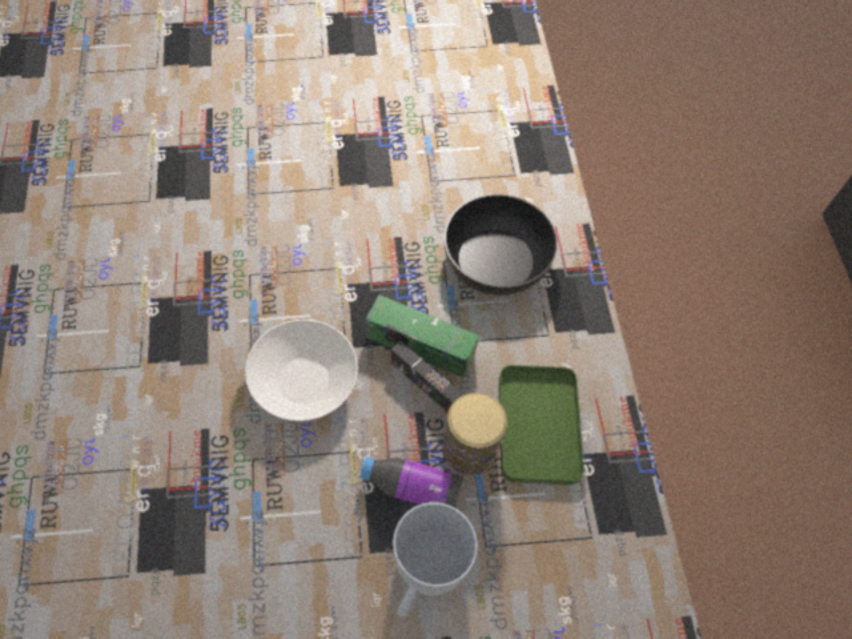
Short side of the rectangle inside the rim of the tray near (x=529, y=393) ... 10.4 cm
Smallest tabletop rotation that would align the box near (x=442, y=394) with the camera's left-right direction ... 43°
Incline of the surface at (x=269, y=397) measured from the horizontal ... 43°
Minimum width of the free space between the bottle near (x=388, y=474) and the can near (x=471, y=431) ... 1.2 cm
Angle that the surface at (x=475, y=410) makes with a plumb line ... 90°
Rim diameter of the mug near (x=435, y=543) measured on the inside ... 9.5 cm
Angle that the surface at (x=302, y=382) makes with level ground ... 0°
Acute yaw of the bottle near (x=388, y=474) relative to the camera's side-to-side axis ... 15°
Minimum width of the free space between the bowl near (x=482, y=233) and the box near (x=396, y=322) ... 7.7 cm
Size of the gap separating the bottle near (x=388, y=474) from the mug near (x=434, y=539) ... 1.7 cm
